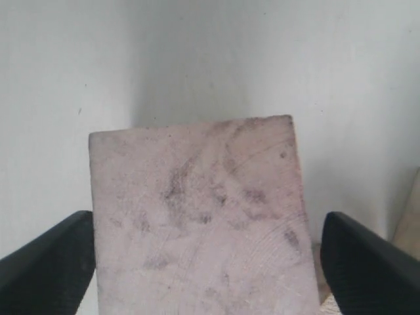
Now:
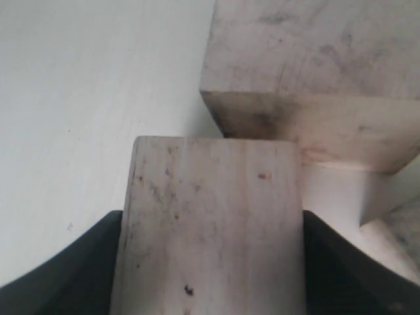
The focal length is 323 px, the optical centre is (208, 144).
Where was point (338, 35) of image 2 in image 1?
[218, 276]
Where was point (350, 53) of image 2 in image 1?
[230, 294]
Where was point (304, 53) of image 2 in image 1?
[193, 298]
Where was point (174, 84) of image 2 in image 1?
[54, 212]
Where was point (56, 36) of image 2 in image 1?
out of view
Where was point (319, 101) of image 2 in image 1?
out of view
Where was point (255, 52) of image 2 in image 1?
[148, 302]
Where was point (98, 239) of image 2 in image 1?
on the gripper
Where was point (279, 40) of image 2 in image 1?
[168, 287]
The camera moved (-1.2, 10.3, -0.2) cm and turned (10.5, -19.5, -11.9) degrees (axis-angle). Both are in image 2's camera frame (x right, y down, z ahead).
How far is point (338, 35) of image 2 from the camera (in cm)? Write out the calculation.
Same point in image 1: (218, 276)
Lens distortion: small
With the camera's turn undone = (218, 276) rotated by (-10.5, 19.5, 11.9) degrees = (300, 374)
Disparity in y = 374 - 35 = 339 px
Pixels from centre = 374 - 144 = 230 px
Depth = (focal length · move down - pixels from centre · move ahead) / disparity = (323 · 10.3 - 230 · (-0.2)) / 339 = (3326.9 - (-46)) / 339 = 3372.9 / 339 = 9.9 cm
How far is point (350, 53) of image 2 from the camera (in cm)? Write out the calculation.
Same point in image 1: (230, 294)
Lens distortion: small
With the camera's turn undone = (230, 294) rotated by (-10.5, 19.5, 11.9) degrees = (311, 403)
Disparity in y = 403 - 53 = 350 px
Pixels from centre = 403 - 144 = 259 px
Depth = (focal length · move down - pixels from centre · move ahead) / disparity = (323 · 10.3 - 259 · (-0.2)) / 350 = (3326.9 - (-51.8)) / 350 = 3378.7 / 350 = 9.7 cm
